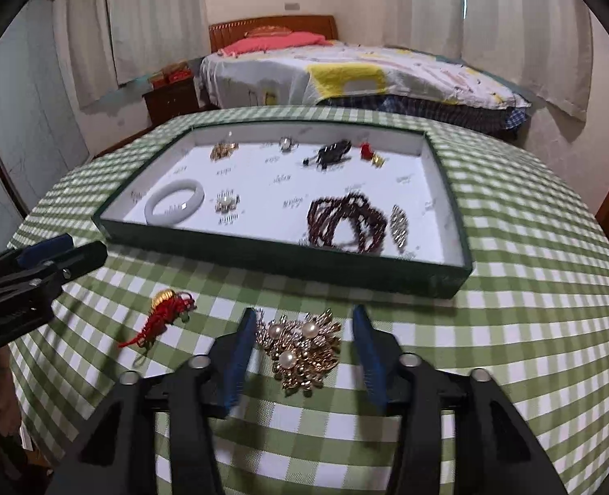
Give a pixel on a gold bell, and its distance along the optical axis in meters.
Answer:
(160, 317), 0.143 meters

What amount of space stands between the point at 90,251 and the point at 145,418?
12.0cm

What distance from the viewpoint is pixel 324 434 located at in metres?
0.101

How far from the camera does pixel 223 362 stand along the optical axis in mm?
79

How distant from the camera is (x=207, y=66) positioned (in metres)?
1.510

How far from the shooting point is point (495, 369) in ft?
0.358

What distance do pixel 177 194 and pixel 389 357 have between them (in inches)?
10.35

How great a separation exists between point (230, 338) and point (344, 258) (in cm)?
7.6

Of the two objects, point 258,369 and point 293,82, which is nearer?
point 258,369

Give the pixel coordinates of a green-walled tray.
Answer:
[286, 260]

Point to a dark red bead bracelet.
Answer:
[344,221]

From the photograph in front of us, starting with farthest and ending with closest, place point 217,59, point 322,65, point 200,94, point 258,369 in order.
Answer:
point 200,94 → point 217,59 → point 322,65 → point 258,369

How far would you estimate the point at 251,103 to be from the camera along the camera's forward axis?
845 mm

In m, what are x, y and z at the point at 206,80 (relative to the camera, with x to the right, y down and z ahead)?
(-0.822, -1.408, 1.629)

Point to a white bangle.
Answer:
(175, 202)

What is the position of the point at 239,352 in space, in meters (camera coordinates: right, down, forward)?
(-0.025, 0.041, 0.088)

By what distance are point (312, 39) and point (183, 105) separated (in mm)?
1265

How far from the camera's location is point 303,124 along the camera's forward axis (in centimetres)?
29.0

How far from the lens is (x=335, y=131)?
286 mm

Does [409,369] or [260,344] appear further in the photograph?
[260,344]

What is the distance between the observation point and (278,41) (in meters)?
1.552
